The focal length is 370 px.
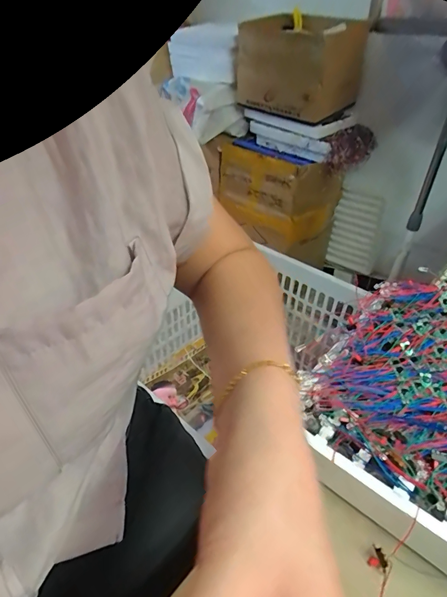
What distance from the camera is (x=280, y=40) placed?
1.300m

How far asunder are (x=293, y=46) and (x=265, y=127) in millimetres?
273

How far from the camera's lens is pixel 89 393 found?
0.661 ft

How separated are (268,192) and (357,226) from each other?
434 mm

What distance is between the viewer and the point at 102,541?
11.44 inches

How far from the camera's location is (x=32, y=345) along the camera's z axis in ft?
0.571

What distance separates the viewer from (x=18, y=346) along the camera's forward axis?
17.1 centimetres

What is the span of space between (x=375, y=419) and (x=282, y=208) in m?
1.171

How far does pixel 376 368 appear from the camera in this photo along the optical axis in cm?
33.8

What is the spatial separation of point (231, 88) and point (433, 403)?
63.66 inches

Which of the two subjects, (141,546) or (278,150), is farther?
(278,150)

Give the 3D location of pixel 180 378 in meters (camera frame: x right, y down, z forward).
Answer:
(-0.149, 0.277, 1.302)

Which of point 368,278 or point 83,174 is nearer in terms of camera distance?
point 83,174

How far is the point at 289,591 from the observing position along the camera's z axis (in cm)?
12.4

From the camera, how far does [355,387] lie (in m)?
0.323

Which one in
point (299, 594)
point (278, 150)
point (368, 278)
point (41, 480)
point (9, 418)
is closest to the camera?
point (299, 594)

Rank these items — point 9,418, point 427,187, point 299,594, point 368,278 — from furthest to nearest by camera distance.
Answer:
point 368,278 > point 427,187 > point 9,418 > point 299,594

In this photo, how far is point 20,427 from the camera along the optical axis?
7.01 inches

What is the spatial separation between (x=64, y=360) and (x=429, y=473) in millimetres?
267

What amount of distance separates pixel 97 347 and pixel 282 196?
4.158 feet

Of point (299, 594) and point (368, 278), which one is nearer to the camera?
point (299, 594)

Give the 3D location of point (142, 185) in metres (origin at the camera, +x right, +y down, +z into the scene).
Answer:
(-0.045, -0.063, 0.209)

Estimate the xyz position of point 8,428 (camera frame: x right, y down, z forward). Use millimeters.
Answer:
(-99, 60, 173)
